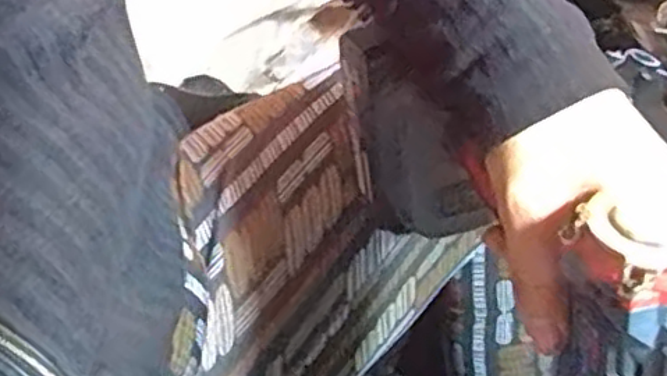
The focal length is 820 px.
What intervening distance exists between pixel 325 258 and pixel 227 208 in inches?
2.60

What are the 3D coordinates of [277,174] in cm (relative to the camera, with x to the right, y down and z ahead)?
(-3.4, -0.8, 52.1)

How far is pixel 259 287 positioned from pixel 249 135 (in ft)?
0.335

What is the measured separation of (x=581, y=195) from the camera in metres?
0.286

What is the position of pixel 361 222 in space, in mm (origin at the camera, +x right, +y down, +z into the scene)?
(18, 22, 519)

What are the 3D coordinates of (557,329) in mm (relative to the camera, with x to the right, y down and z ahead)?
(85, 53, 302)

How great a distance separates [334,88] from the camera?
55.5 cm

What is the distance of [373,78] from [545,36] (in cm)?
11.0

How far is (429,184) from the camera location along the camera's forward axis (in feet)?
1.271

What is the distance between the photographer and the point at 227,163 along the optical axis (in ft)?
1.711

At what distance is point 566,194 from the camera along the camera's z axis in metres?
0.287

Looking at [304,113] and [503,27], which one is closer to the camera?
[503,27]

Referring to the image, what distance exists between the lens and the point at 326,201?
518 millimetres

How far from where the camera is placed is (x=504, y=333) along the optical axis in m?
0.602

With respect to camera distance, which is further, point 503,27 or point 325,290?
point 325,290

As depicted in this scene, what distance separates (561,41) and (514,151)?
0.046 meters

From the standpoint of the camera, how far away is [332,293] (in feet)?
1.688

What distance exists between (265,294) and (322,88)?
148 mm

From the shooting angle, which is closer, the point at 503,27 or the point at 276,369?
the point at 503,27

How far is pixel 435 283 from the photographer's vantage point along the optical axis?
0.574m
